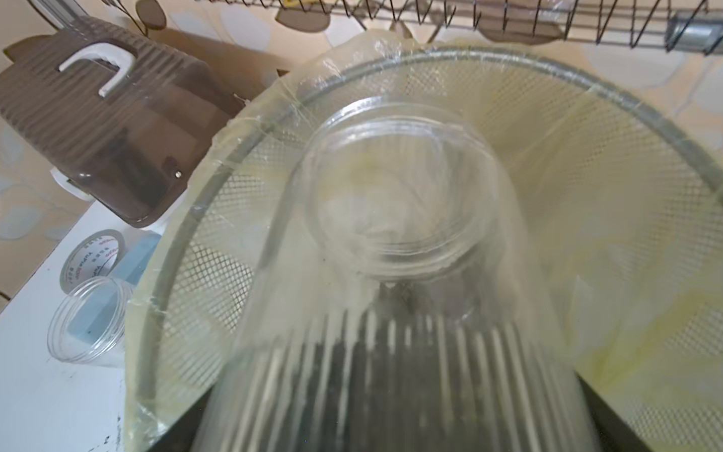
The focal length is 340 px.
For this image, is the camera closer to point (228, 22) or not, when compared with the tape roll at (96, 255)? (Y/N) Y
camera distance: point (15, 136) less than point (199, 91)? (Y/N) N
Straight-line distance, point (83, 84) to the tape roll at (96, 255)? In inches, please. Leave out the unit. 9.9
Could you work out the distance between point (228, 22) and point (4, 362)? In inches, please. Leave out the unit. 22.2
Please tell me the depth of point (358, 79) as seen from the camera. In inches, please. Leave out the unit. 8.5
